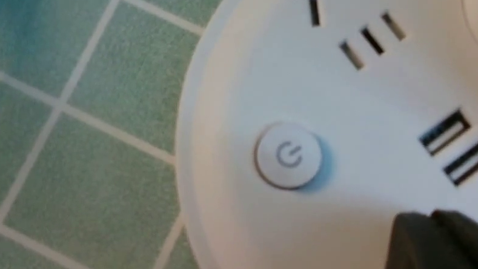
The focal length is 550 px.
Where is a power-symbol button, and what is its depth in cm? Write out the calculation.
Location: (288, 151)
Endpoints: (255, 155), (321, 155)
Apparent span = 321 - 255 = 66 px
Real span ≈ 1.5 cm
Depth = focal length · real span / apparent span = 550 · 1.5 / 66 = 12.5 cm
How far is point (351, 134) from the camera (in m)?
0.125
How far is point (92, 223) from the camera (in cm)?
15.6
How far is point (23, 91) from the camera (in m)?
0.163
